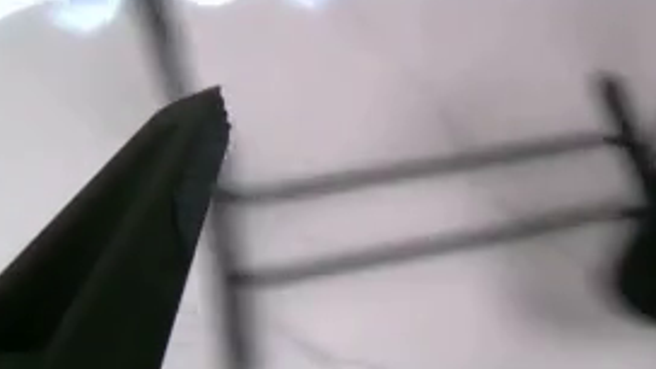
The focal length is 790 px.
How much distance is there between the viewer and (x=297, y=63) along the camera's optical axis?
142.2cm

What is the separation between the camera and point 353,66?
142.3 centimetres

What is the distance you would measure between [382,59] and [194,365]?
0.618 meters

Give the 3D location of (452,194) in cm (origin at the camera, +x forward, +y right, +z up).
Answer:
(130.2, 20.7, -1.6)

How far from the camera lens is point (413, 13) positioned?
4.874 ft

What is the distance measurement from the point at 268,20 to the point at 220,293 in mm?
532

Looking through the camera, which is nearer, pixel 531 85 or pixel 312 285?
pixel 312 285

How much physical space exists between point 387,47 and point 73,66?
537mm

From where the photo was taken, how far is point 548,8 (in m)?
1.501

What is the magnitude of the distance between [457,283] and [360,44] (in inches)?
19.17

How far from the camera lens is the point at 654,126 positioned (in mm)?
1366

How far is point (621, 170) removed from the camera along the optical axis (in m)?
1.325

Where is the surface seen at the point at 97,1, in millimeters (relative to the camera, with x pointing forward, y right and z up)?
(1462, -405, 330)

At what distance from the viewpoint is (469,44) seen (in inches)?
57.15

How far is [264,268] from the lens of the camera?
1.238m

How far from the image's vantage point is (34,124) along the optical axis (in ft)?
4.398

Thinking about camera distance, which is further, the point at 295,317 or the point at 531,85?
the point at 531,85

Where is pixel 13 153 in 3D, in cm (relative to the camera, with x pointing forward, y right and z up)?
(131.7, -48.4, 5.2)

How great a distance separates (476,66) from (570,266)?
41.9 cm

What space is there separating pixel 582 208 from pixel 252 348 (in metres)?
0.578
